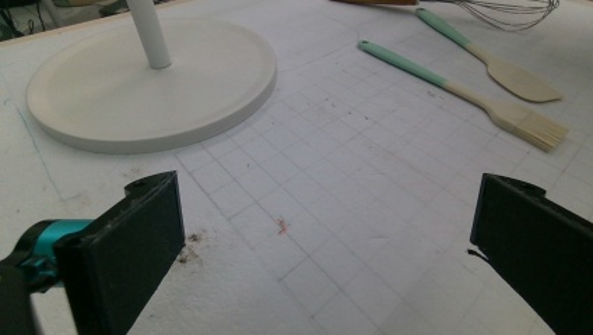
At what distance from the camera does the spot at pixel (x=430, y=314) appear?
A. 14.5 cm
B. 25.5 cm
A
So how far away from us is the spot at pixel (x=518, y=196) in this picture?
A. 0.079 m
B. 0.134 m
A
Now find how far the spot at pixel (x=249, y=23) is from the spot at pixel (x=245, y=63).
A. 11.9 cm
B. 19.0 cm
A
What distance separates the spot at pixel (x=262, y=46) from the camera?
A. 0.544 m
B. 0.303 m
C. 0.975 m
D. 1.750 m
B
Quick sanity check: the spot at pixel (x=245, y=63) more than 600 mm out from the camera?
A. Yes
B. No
B
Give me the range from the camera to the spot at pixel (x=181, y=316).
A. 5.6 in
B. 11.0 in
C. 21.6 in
A
